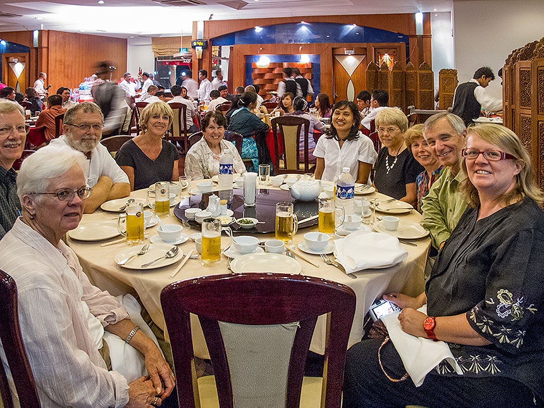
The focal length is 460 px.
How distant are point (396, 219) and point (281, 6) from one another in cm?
1025

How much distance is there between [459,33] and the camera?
1012 cm

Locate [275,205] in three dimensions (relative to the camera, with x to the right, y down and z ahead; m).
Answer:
(0.02, 0.01, 2.56)

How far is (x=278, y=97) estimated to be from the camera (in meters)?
10.6

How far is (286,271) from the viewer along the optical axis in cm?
164

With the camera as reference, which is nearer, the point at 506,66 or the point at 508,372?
the point at 508,372

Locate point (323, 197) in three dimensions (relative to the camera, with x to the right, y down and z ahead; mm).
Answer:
(308, -42, 2736)

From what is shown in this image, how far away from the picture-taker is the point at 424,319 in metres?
1.53

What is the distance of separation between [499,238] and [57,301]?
4.22 feet

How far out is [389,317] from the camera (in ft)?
5.34

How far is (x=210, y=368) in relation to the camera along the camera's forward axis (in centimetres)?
195

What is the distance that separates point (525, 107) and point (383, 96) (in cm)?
260

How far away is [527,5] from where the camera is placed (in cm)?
978

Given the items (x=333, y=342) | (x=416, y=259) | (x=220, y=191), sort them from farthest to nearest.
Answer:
(x=220, y=191) > (x=416, y=259) > (x=333, y=342)

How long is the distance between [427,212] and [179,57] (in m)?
14.6

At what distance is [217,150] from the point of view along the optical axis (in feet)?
12.4

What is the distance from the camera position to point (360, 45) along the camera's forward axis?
41.9 ft

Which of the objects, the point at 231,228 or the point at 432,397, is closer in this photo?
the point at 432,397

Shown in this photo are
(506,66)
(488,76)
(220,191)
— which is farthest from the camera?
(488,76)

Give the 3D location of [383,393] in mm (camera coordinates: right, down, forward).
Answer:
(359, 612, 1482)

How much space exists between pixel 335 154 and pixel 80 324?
9.44 feet

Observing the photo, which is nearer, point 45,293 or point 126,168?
point 45,293

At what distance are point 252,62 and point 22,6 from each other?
6.05 m
